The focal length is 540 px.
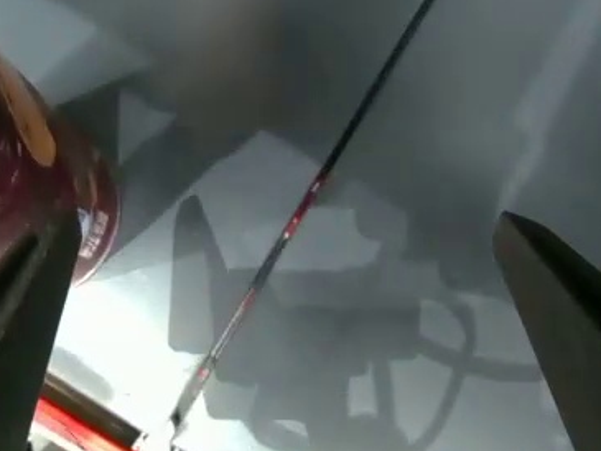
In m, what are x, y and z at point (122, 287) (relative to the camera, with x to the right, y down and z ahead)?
(-0.069, 0.024, 0.203)

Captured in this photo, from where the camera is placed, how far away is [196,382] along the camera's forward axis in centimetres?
20.0

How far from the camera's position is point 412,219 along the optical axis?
223 mm

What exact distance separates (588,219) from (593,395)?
0.525 ft

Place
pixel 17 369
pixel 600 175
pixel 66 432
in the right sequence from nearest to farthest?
pixel 17 369 → pixel 66 432 → pixel 600 175

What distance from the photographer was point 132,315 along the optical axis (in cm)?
20.2

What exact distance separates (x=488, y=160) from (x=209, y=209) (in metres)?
0.117

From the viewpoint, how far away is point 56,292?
10.6cm

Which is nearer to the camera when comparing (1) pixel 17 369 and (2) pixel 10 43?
(1) pixel 17 369

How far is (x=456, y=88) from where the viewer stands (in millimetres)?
236

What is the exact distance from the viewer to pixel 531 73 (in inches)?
9.53

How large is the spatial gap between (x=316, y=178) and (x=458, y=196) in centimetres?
5.8

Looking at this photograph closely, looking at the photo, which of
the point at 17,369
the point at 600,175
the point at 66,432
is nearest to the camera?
the point at 17,369

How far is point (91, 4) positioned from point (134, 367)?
15.3 cm

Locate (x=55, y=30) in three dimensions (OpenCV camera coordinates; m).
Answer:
(-0.103, -0.082, 0.219)

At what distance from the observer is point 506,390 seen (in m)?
0.213

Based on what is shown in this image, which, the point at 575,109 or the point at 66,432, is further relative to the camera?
the point at 575,109

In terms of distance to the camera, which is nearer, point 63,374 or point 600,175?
point 63,374

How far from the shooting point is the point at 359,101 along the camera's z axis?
230mm

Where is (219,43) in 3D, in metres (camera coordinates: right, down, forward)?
(-0.034, -0.077, 0.227)

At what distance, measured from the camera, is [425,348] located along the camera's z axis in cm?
21.3

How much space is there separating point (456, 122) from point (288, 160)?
0.073 meters

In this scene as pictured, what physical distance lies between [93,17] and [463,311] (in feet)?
0.639
